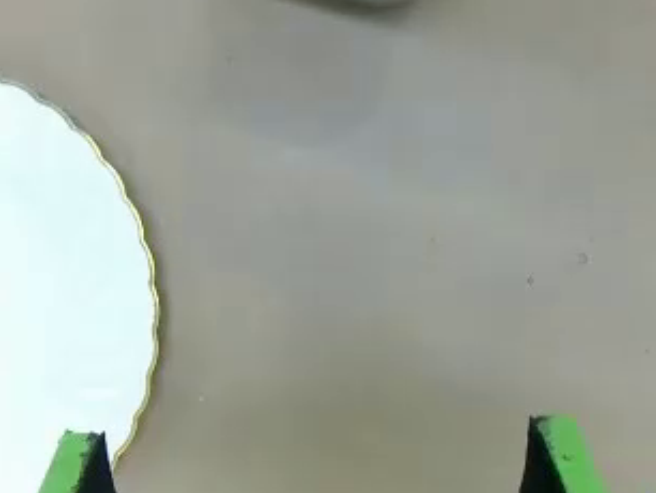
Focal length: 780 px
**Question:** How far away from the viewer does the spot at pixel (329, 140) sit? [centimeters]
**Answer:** The camera is separated from the spot at pixel (329, 140) by 32.9 cm.

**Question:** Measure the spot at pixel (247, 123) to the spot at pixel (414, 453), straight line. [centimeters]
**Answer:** The spot at pixel (247, 123) and the spot at pixel (414, 453) are 15.8 cm apart.

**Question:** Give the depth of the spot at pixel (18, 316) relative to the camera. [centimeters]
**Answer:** The distance from the camera to the spot at pixel (18, 316) is 32.1 cm.

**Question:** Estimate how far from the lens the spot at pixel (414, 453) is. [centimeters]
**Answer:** The estimated depth of the spot at pixel (414, 453) from the camera is 32.3 cm.

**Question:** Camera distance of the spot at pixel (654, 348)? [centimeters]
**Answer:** The depth of the spot at pixel (654, 348) is 31.3 cm.

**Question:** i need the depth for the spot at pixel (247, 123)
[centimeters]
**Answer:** The scene depth at the spot at pixel (247, 123) is 33.2 cm.

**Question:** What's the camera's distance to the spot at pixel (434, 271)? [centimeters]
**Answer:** The camera is separated from the spot at pixel (434, 271) by 32.3 cm.

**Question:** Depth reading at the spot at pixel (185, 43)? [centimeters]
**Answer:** The camera sees the spot at pixel (185, 43) at a depth of 33.6 cm.

